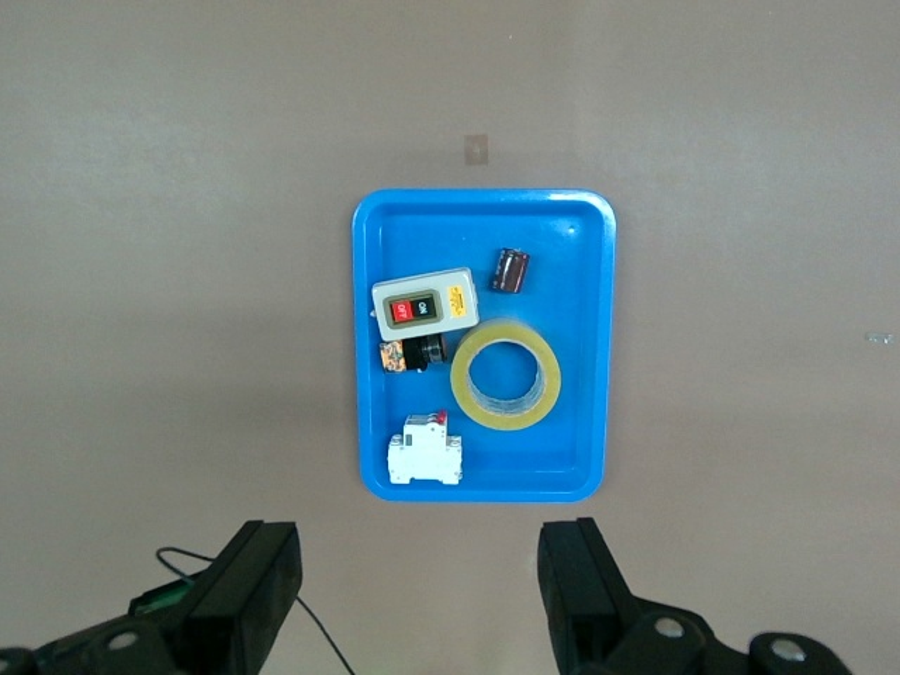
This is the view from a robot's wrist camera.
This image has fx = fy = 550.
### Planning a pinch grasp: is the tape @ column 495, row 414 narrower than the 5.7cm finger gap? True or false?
false

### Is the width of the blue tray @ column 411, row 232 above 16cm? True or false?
true

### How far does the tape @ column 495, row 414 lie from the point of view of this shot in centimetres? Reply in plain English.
Estimated at 56.2cm.

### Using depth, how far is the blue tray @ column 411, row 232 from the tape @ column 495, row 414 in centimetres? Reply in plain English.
Roughly 20.9cm in a straight line.

